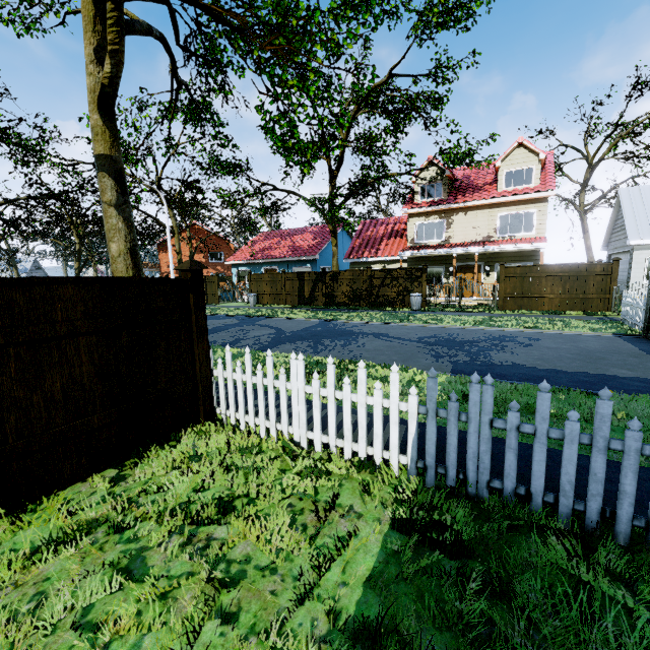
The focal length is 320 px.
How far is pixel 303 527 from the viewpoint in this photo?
271cm

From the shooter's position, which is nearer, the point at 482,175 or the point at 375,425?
the point at 375,425

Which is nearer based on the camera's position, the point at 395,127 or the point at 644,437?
the point at 644,437

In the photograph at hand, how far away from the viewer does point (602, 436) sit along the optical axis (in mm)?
2486

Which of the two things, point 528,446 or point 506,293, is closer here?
point 528,446

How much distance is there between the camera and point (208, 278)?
27719 mm

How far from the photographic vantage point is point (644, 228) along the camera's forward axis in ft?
55.8

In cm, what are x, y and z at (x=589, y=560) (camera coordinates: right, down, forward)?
(194, 172, 238)

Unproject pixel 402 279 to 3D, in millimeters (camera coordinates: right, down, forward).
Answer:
(4609, -2681, 19281)

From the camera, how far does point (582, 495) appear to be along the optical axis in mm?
3090

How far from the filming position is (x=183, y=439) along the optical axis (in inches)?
171

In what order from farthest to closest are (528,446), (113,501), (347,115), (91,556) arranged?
(347,115)
(528,446)
(113,501)
(91,556)

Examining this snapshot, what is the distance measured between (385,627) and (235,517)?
1.41 metres

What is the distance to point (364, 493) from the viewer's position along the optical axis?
3.12m

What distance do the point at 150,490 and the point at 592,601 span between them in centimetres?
362

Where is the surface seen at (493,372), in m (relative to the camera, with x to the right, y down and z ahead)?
(3.81, 1.07, 7.36)

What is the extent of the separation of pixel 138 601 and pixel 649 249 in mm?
24018

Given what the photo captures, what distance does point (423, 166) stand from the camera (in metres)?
21.2

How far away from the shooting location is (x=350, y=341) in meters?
11.1

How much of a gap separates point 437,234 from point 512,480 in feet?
69.2

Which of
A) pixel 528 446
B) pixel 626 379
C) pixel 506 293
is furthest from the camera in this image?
pixel 506 293

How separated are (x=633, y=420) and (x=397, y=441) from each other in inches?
73.5

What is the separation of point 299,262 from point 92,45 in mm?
19605
